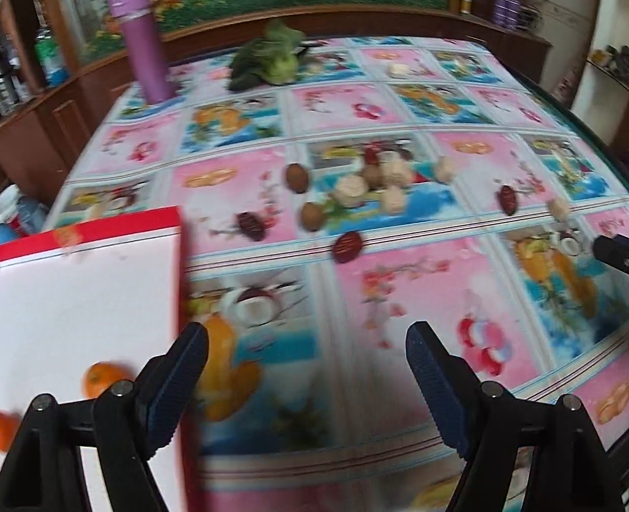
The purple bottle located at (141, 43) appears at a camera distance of 331 millimetres.
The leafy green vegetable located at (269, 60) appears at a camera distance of 366 millimetres.
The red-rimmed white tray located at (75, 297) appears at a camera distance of 197 millimetres.
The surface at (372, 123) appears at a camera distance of 330 millimetres.
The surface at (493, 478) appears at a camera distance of 43 millimetres.
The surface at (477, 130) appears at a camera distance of 324 millimetres.
